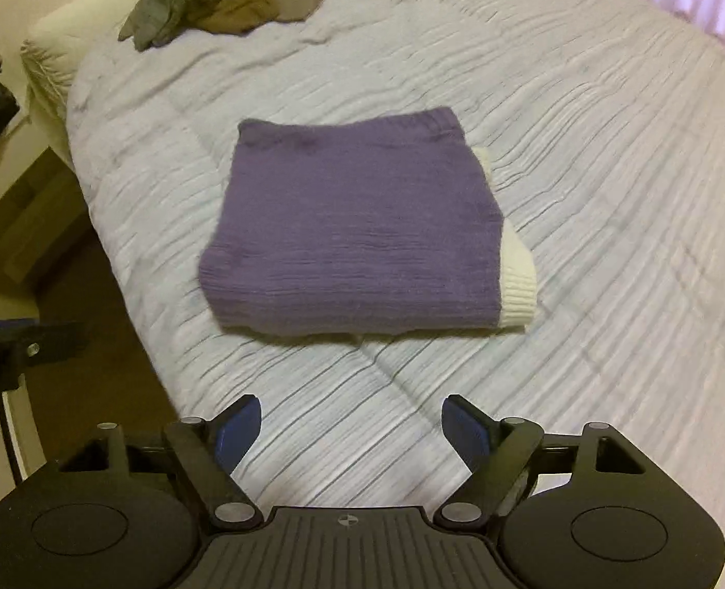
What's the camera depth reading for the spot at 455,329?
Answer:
Roughly 30.1 cm
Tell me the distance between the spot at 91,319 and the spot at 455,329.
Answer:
Roughly 126.8 cm
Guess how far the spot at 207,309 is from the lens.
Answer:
Roughly 32.7 cm
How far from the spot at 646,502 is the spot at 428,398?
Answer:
Roughly 22.8 cm
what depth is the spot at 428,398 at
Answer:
Roughly 27.4 cm
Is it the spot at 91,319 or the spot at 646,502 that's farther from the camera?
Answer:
The spot at 91,319
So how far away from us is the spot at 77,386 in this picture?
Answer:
Roughly 98.6 cm
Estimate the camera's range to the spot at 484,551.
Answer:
Roughly 4.7 cm
